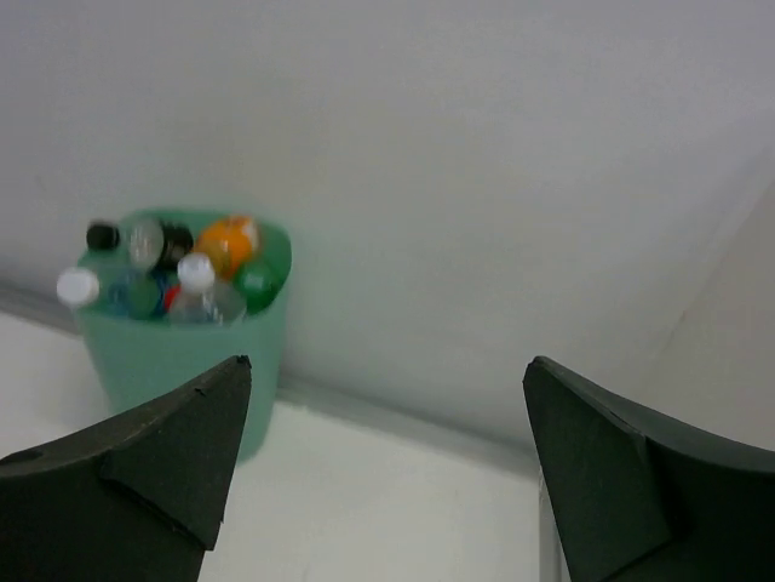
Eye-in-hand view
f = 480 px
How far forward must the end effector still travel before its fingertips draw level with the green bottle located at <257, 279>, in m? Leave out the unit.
0.268
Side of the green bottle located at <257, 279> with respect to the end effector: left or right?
left
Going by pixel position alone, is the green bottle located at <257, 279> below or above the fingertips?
above
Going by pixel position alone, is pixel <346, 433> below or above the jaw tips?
below
